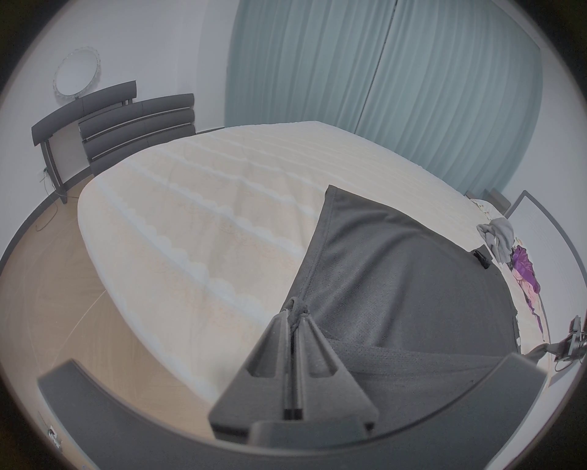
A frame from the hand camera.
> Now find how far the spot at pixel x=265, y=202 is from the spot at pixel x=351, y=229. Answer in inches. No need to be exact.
approximately 5in
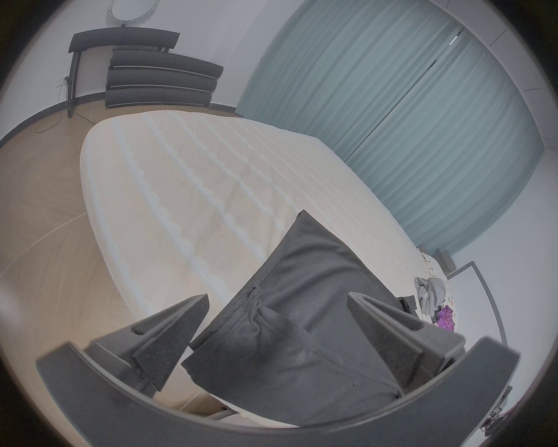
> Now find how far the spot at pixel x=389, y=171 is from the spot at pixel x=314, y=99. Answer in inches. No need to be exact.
approximately 42in
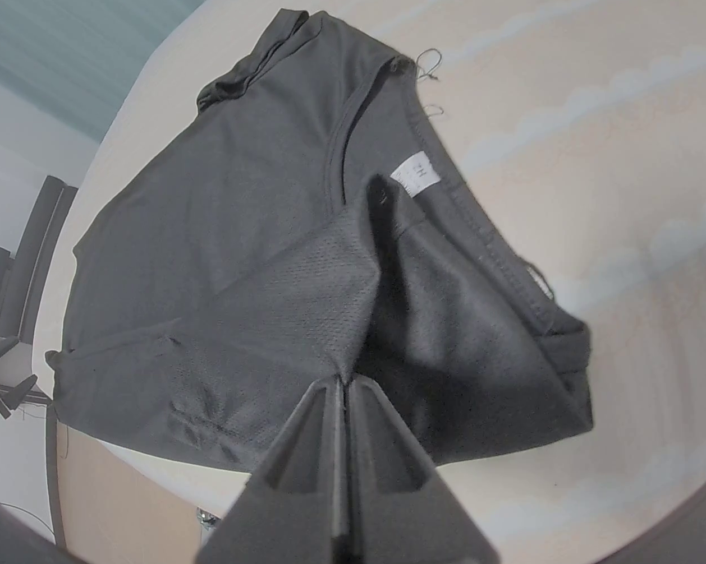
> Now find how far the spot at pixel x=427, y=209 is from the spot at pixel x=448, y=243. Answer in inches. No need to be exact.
approximately 1in
